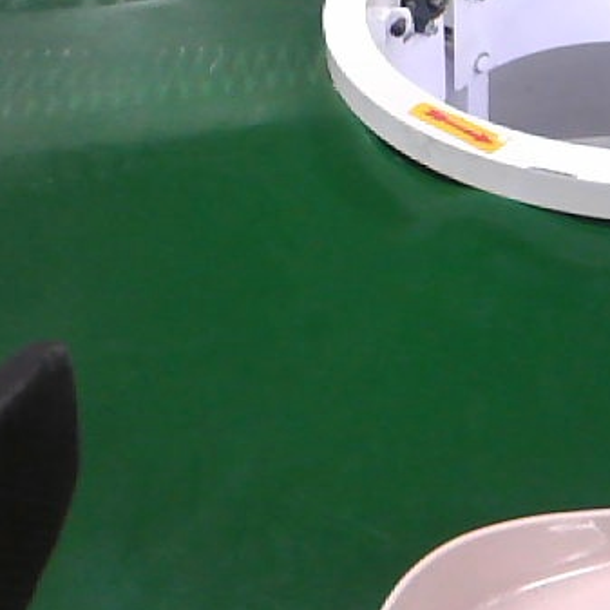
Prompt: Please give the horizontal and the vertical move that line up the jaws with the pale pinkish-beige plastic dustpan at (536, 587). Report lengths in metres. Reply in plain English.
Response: To aim the arm at the pale pinkish-beige plastic dustpan at (536, 587), jog it 0.084 m right and 0.260 m down.

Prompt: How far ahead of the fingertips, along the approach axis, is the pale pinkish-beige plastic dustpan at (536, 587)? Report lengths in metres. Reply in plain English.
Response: Along the gripper's pointing direction, the pale pinkish-beige plastic dustpan at (536, 587) lies ahead of the fingertips by 0.218 m.

